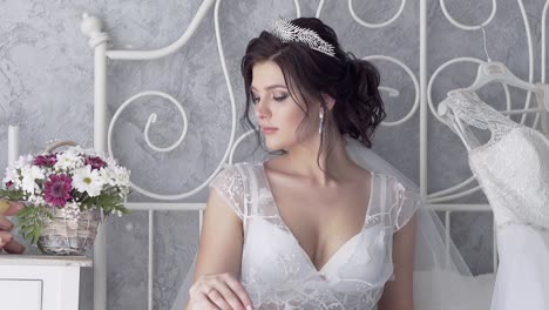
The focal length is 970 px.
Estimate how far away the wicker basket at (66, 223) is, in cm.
218.6
